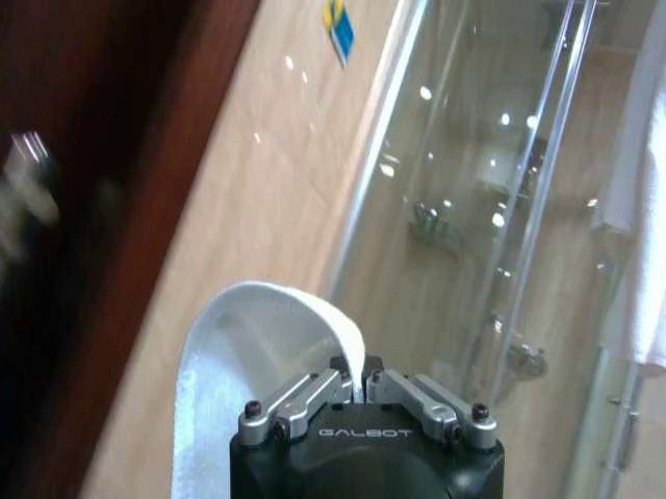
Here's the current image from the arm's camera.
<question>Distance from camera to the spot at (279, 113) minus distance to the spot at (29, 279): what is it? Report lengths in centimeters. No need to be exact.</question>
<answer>20 cm.</answer>
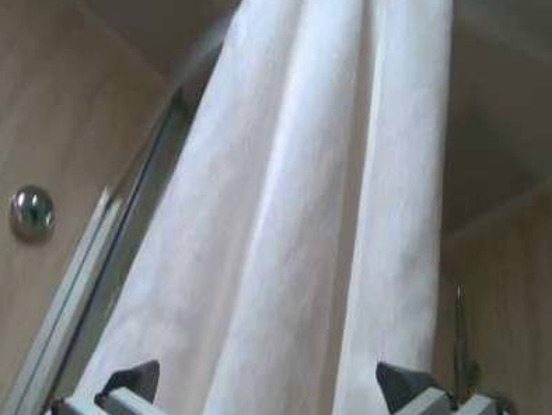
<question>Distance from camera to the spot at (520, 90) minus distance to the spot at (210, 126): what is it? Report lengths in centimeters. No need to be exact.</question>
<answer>62 cm.</answer>
